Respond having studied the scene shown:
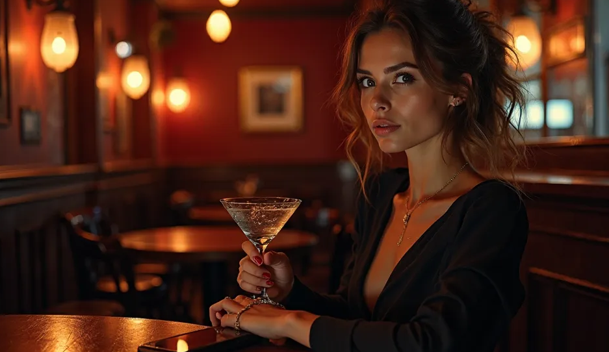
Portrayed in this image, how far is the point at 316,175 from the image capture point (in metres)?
8.55

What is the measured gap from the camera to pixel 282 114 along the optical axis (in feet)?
29.3

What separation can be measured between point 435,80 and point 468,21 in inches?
7.5

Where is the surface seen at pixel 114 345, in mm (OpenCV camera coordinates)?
(-372, 333, 1295)

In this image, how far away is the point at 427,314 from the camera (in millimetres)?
1248

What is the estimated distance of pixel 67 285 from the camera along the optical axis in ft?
14.7

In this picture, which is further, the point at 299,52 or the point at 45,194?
the point at 299,52

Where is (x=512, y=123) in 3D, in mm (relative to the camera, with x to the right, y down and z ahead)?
(538, -137, 1697)

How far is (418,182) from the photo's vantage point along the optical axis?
1723 millimetres

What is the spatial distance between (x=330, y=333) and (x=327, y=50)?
7.90m

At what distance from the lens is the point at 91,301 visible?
135 inches

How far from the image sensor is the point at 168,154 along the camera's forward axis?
29.3ft

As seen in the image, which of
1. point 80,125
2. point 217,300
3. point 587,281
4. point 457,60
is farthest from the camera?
point 80,125

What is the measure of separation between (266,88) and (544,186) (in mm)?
7038

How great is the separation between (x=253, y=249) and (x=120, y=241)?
1938 mm

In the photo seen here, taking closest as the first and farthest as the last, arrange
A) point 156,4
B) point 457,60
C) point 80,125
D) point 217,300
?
point 457,60 → point 217,300 → point 80,125 → point 156,4

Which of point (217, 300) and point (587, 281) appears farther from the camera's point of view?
point (217, 300)

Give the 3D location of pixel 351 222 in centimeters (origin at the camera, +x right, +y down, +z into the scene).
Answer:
(25, 25, 352)

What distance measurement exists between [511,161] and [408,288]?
507 mm

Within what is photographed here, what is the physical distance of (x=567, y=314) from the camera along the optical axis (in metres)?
2.04

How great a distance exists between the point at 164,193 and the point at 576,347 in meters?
6.61

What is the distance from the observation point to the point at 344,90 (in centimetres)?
180

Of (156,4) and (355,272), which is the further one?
(156,4)
